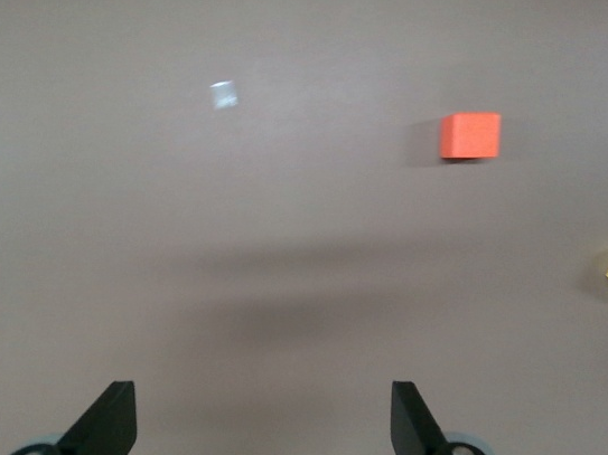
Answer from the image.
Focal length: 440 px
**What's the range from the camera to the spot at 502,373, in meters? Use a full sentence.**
The spot at 502,373 appears at a camera distance of 0.579 meters.

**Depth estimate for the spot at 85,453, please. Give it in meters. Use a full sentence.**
The camera is separated from the spot at 85,453 by 0.113 meters.

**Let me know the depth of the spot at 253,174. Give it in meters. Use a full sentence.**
In this image, the depth of the spot at 253,174 is roughly 0.532 meters.

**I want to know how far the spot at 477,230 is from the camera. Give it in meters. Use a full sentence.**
The spot at 477,230 is at a depth of 0.549 meters.

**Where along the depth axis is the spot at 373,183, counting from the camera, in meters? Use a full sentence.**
The spot at 373,183 has a depth from the camera of 0.537 meters.

